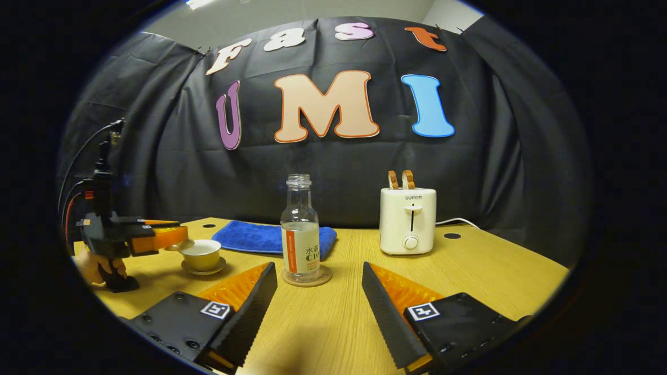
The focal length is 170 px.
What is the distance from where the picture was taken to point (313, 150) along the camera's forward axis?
0.57m

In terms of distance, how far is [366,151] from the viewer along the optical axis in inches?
21.59

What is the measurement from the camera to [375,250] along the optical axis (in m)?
0.39

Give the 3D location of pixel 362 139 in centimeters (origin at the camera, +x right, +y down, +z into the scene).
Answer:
(9.6, -18.0, 54.3)

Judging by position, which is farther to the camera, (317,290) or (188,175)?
(188,175)

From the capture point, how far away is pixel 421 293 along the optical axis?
2.97 inches

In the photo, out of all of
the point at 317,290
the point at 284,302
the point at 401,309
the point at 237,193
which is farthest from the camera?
the point at 237,193

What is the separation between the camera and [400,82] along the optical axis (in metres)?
0.48

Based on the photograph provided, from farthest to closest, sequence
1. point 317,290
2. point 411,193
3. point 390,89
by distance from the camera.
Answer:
point 390,89
point 411,193
point 317,290

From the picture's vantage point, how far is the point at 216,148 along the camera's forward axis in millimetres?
597

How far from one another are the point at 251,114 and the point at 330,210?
0.53 m

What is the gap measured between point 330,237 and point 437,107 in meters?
0.65

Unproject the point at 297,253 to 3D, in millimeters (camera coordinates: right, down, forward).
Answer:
(-55, 116, 243)

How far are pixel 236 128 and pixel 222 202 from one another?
378 millimetres

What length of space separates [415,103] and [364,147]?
293 millimetres

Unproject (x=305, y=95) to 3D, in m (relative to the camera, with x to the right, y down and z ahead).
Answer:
(-0.097, -0.386, 0.528)

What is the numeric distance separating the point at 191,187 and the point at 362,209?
30.65 inches

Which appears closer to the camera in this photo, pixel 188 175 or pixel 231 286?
pixel 231 286

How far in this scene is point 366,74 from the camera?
48.8cm

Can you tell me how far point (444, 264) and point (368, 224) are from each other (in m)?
0.35

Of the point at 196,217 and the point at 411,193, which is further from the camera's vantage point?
the point at 196,217

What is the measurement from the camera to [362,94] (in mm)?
509

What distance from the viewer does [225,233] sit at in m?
0.40
